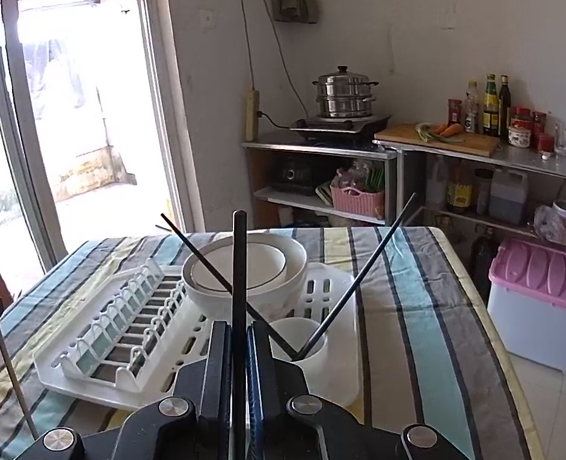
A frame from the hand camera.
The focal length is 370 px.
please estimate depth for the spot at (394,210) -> 1392 millimeters
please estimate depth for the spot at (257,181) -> 1807 millimeters
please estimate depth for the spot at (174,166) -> 1561 millimeters
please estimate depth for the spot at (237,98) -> 1607 millimeters
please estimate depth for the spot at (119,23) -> 2614 millimeters
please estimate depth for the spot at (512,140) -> 1227 millimeters
